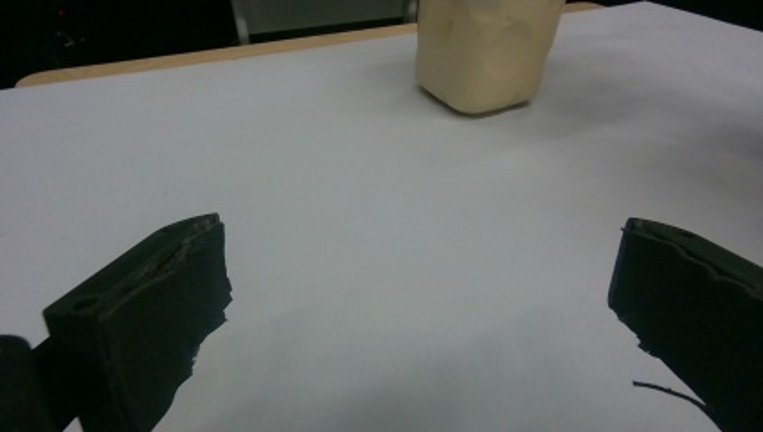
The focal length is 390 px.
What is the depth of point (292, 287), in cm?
17.7
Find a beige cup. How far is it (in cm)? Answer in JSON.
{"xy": [486, 38], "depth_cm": 25.4}
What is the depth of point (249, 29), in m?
1.543
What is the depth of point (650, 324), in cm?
8.1
